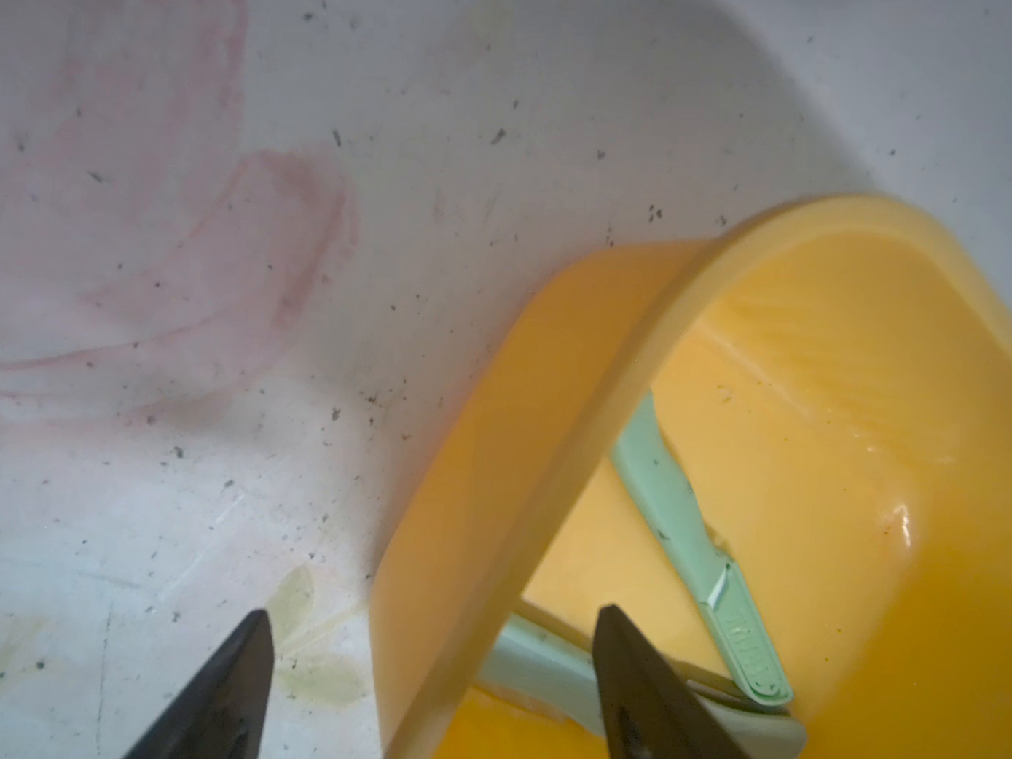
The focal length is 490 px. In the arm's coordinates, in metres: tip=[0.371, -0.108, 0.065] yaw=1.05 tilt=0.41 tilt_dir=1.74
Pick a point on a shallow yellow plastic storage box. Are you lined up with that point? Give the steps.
Shallow yellow plastic storage box: at (922, 509)
Going straight down, the gripper lands at: (382, 512)
Offset right in the picture ≈ 0.222 m
Offset up in the picture ≈ -0.029 m
Picture right, in the arm's axes = (cos(yaw), sin(yaw)) = (cos(1.05), sin(1.05)) = (0.498, 0.867)
Picture up, in the arm's axes = (-sin(yaw), cos(yaw)) = (-0.867, 0.498)
Move = offset right × picture right + offset up × picture up = 0.222 × (0.498, 0.867) + (-0.029) × (-0.867, 0.498) = (0.136, 0.178) m
Goal = tip + move = (0.371, -0.108) + (0.136, 0.178) = (0.507, 0.070) m
Length of the move = √(0.136² + 0.178²) = 0.224 m
Lined up (within 0.02 m)? 0.224 ≥ 0.02, so no
